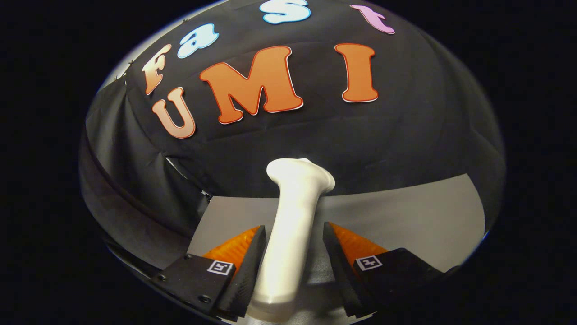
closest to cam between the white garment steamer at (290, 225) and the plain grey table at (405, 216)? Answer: The white garment steamer.
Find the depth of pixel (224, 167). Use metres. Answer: 0.826 metres.
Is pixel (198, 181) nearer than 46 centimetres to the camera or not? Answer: No.
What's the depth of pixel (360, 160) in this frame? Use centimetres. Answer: 75.8 centimetres.
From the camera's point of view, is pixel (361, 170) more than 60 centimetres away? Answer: Yes.
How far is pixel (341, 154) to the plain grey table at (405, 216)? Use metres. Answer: 0.605 metres.
